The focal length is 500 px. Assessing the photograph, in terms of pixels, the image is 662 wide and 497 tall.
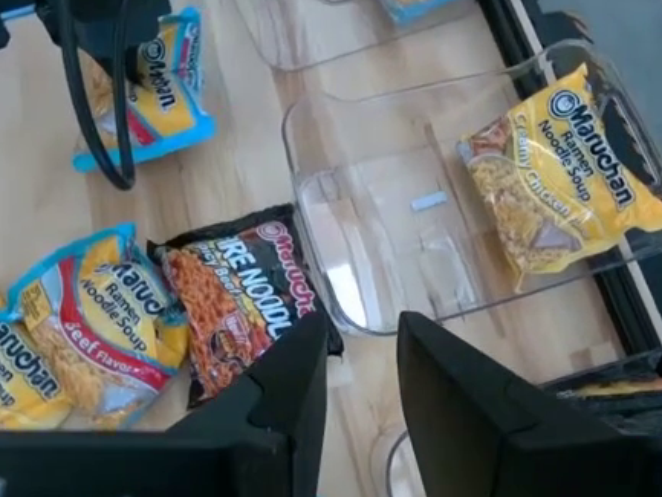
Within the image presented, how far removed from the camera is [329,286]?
398 millimetres

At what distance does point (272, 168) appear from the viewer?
1.443 feet

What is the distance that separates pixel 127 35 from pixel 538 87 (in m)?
0.37

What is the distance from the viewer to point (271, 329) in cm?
34.9

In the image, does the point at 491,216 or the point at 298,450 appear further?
the point at 491,216

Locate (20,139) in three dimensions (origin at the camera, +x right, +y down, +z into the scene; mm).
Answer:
(-269, -94, 420)

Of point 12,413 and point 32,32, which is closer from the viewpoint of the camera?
point 12,413

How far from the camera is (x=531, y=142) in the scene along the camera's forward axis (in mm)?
404

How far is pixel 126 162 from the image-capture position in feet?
1.19

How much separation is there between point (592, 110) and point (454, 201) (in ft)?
0.42

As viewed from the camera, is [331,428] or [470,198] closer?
[331,428]

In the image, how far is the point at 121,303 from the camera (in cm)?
34.5

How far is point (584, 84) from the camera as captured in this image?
38.7cm

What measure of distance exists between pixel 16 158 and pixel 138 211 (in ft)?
0.38

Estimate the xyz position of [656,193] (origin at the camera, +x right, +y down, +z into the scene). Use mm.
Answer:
(236, -40, 364)

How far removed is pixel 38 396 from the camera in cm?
33.7

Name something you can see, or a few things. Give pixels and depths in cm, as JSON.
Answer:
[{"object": "yellow packet", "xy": [563, 178], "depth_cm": 39.2}]

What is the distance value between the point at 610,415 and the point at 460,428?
12.94 inches
